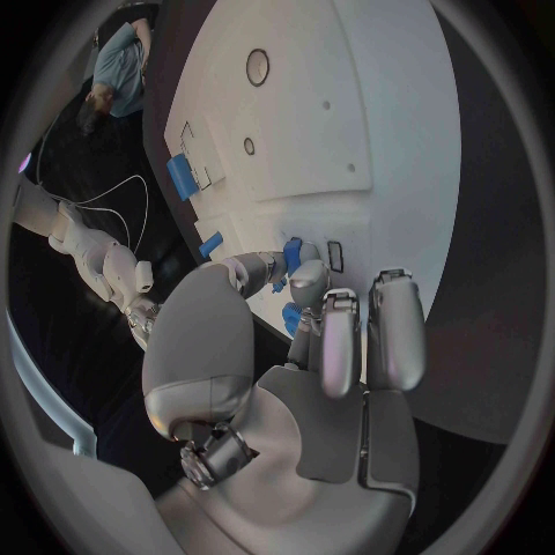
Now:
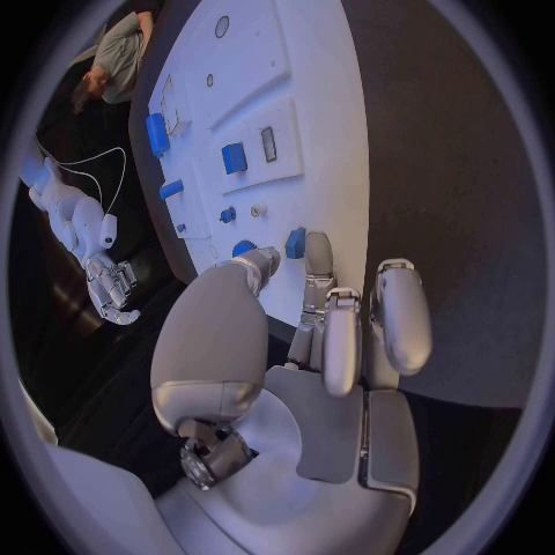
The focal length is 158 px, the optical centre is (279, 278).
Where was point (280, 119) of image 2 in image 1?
[352, 239]
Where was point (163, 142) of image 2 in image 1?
[192, 188]
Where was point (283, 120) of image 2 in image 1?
[356, 242]
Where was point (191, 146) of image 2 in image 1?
[228, 201]
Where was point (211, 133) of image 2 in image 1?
[255, 204]
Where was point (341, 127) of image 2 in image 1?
[415, 266]
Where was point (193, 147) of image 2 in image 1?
[231, 203]
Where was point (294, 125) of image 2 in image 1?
[367, 250]
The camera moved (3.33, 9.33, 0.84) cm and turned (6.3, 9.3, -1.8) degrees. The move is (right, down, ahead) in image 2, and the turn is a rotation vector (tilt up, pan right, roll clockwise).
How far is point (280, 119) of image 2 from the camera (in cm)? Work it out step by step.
In image 1: (352, 239)
Lens distortion: too large to triangulate
Depth by eye ≈ 10.2 cm
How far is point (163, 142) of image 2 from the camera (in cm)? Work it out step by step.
In image 1: (192, 188)
Lens distortion: too large to triangulate
Depth by eye ≈ 19.3 cm
